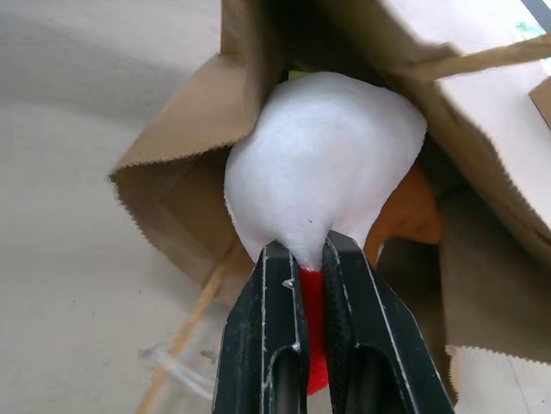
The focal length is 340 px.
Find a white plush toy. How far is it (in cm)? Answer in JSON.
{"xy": [336, 140], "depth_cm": 9.2}
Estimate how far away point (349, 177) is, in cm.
9.3
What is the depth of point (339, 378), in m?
0.07
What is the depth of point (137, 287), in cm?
15.0
